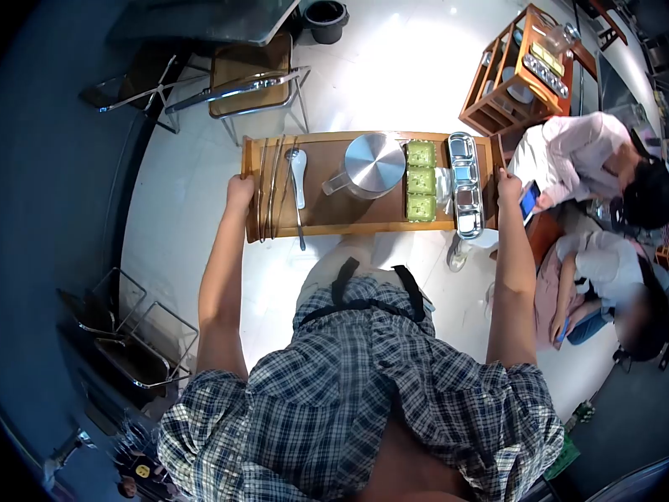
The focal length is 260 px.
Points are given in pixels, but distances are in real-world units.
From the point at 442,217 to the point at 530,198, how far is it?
488 mm

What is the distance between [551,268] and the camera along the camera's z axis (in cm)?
87.0

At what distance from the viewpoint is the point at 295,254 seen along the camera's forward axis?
1.55 metres

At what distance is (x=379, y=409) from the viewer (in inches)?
7.52

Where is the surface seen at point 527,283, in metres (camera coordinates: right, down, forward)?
(0.332, 0.059, 0.349)

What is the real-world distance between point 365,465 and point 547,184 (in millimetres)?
1193

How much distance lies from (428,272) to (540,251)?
0.69m

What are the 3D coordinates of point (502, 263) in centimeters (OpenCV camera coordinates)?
(31.1, 2.6, 40.4)

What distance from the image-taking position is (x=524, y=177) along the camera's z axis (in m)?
0.77

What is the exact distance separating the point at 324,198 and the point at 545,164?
93.2cm

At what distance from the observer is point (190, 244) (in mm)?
1621

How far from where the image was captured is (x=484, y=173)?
581mm

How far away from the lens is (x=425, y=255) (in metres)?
1.45

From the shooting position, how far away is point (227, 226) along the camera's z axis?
17.28 inches

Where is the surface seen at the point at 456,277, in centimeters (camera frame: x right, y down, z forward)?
(78.0, 17.6, 150.6)

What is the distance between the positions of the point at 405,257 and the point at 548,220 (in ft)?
2.73

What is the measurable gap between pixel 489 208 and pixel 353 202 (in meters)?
0.37

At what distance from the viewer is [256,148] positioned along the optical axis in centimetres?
58.2
